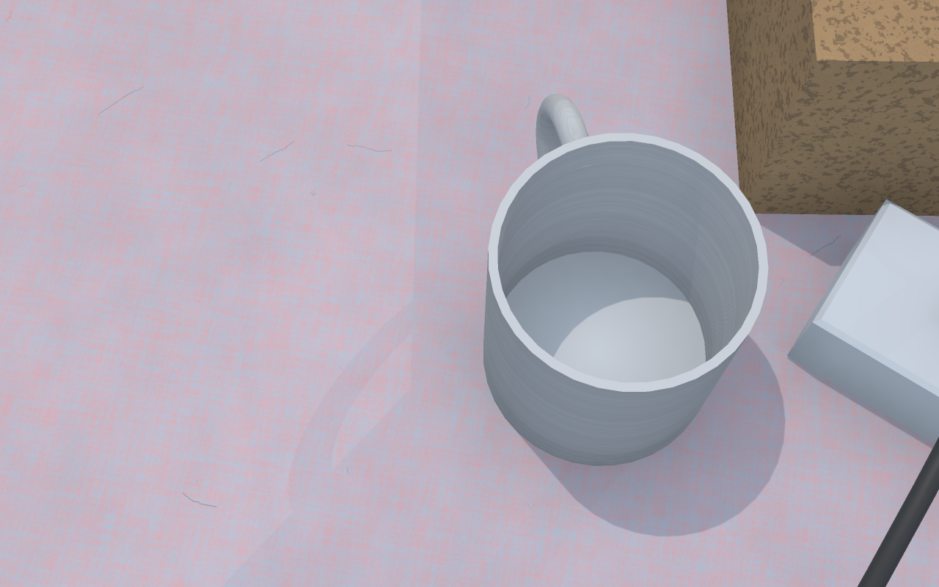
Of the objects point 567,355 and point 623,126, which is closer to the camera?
point 567,355

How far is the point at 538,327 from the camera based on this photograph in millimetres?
506

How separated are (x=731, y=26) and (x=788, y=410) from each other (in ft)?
0.55

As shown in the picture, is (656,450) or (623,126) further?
(623,126)

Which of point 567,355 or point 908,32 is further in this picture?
point 908,32

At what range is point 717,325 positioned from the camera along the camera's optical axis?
0.48 meters

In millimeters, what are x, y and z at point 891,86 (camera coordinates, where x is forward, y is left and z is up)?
(431, -142, 69)

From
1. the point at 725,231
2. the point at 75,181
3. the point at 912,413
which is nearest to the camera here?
the point at 725,231

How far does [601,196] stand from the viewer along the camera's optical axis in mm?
468

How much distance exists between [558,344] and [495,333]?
0.07 meters

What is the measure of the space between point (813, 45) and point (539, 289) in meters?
0.15

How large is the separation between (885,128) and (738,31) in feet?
0.33

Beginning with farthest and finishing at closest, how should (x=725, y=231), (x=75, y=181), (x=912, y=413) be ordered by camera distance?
(x=75, y=181)
(x=912, y=413)
(x=725, y=231)

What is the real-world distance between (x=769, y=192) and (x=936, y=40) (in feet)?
0.38

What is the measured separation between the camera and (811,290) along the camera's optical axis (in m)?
0.52

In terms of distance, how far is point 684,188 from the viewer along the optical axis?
0.45m

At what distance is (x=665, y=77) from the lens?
55.0 cm

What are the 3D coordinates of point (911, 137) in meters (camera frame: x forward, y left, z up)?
(0.465, -0.160, 0.056)

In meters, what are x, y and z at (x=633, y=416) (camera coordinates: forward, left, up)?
(0.424, -0.054, -0.041)

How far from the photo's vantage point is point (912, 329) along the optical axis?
46.5 cm

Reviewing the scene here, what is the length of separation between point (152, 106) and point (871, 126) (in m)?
0.29

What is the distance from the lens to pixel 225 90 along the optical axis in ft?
1.79

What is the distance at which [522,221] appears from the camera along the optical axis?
1.486 ft
